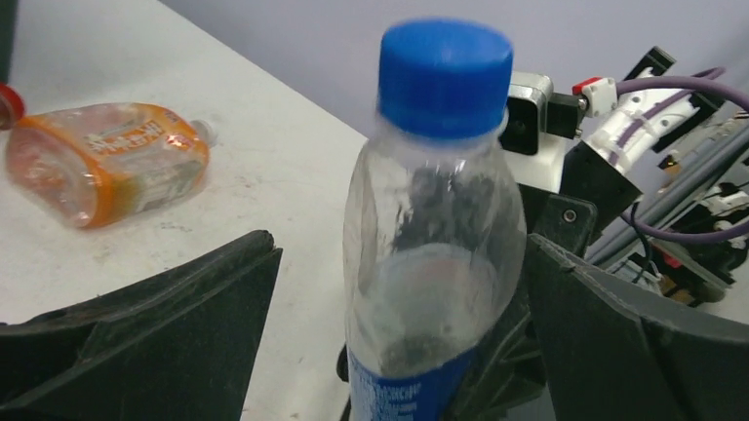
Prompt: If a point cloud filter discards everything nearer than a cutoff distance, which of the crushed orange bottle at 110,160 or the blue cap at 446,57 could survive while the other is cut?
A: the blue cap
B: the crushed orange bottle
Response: B

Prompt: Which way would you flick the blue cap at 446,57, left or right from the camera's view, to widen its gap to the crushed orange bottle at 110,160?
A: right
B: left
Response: A

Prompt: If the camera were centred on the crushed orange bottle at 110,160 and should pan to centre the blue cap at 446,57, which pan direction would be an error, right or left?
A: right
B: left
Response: B

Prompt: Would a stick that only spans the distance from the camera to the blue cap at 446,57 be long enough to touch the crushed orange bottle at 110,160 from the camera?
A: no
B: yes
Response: A

